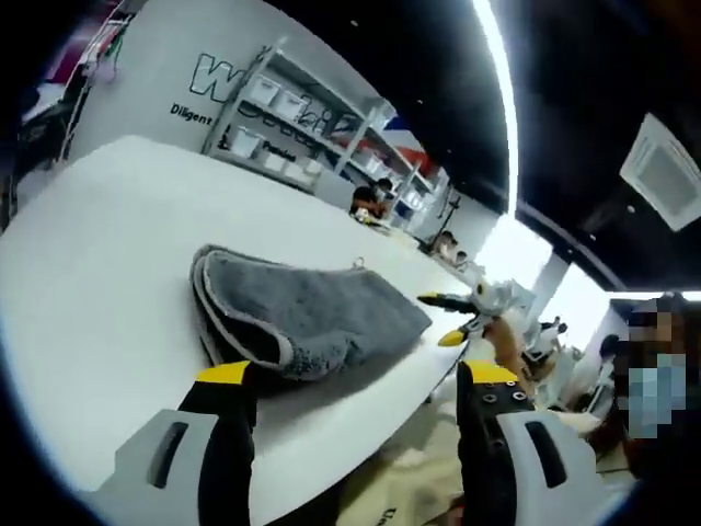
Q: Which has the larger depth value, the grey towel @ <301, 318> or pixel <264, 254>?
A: pixel <264, 254>
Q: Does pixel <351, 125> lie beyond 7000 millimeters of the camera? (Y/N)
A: N.
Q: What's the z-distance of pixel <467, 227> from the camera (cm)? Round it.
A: 598
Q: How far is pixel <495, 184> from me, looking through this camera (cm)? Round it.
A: 431
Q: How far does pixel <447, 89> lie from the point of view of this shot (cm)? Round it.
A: 232
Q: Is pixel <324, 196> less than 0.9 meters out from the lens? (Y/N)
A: N.
